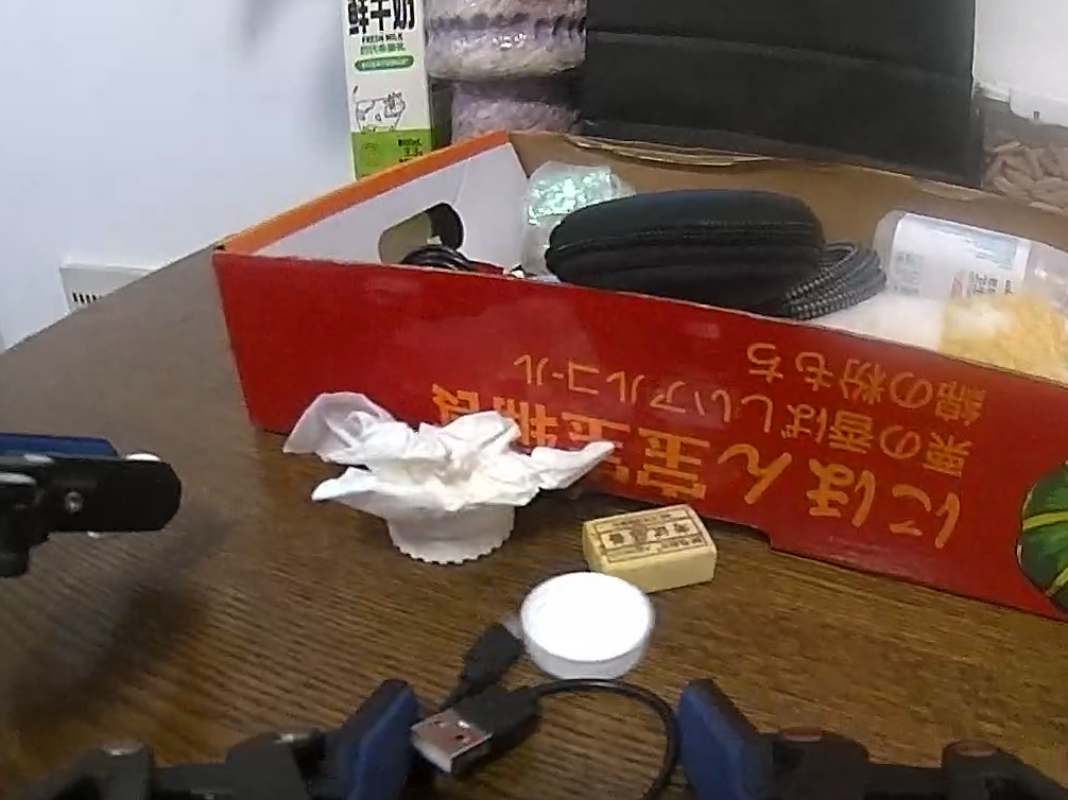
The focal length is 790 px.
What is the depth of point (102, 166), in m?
0.925
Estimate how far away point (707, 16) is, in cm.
42.7
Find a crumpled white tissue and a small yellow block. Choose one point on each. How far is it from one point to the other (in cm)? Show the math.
Crumpled white tissue: pixel (443, 457), depth ≈ 20.3 cm
Small yellow block: pixel (650, 553), depth ≈ 20.5 cm
Gap across the image ≈ 5.9 cm
Depth gap = 20.5 − 20.3 = 0.2 cm
Total distance = √(gap across the image² + depth gap²) = √(5.9² + 0.2²) = 5.9 cm
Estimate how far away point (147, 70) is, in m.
0.798
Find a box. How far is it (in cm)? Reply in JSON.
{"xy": [761, 447], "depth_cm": 20.0}
